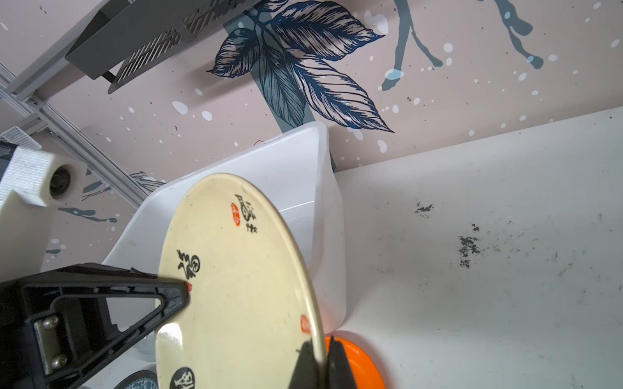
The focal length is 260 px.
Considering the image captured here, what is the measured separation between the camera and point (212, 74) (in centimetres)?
53.9

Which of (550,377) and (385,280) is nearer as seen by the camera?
(550,377)

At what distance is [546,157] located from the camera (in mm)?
379

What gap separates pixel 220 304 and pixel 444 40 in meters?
0.460

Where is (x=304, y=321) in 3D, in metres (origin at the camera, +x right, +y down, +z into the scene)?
(-0.002, 0.046, 0.100)

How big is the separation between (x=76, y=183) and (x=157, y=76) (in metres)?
0.467

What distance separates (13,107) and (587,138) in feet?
3.689

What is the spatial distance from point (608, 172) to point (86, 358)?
558 millimetres

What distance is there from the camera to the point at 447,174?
444 mm

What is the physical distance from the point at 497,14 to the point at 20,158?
1.727 feet

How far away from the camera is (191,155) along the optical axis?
0.698 metres

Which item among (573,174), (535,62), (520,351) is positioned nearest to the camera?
(520,351)

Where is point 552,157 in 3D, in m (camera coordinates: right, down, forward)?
(0.358, -0.052, 0.375)

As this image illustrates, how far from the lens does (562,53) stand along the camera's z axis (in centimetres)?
37.4

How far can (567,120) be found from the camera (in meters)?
0.405

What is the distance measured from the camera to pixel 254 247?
129 mm

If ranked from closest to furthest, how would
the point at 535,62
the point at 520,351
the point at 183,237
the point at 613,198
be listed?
the point at 183,237 < the point at 520,351 < the point at 613,198 < the point at 535,62

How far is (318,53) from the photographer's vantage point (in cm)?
46.6

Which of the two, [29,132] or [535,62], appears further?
[29,132]

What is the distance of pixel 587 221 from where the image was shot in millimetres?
298

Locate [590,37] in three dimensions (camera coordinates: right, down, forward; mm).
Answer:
(388, -205, 354)

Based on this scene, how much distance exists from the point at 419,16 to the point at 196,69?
417 millimetres

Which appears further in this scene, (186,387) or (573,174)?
(573,174)
